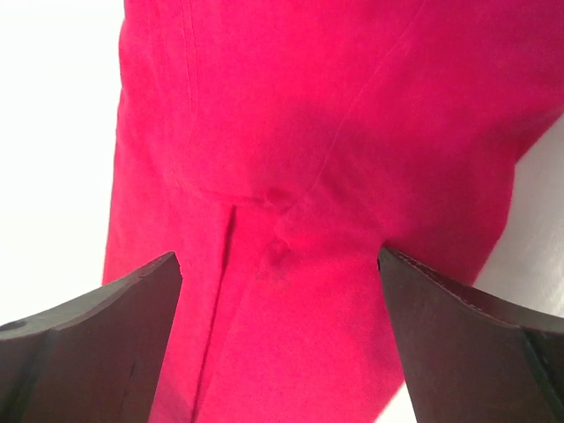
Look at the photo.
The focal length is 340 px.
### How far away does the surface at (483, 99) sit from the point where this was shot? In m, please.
0.116 metres

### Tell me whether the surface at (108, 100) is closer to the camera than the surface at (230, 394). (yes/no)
no

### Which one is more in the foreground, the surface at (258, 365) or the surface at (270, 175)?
the surface at (270, 175)

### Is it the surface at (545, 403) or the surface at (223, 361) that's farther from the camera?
the surface at (223, 361)

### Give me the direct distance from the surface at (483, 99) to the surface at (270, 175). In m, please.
0.095 metres

